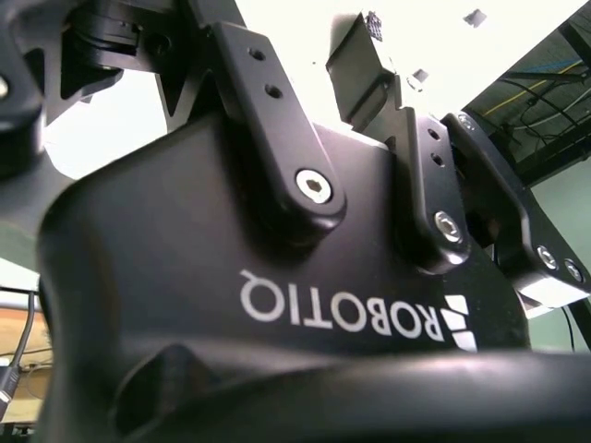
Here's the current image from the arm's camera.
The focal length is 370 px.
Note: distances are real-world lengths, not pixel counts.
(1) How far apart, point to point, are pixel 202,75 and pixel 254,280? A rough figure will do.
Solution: I'd say 6 cm.
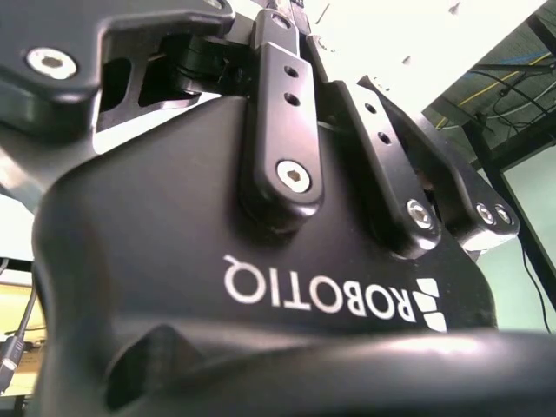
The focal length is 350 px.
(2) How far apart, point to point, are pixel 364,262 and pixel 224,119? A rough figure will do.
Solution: I'd say 5 cm.
